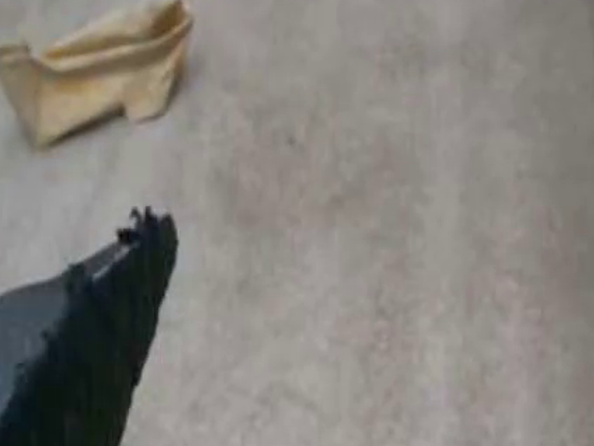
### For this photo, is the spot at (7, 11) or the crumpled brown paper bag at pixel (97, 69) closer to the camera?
The crumpled brown paper bag at pixel (97, 69)

